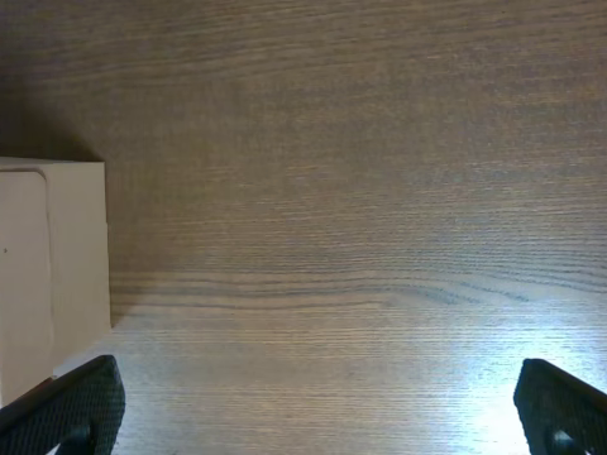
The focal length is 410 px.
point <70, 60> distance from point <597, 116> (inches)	14.4
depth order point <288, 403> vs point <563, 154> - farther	point <288, 403>
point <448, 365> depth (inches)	11.7
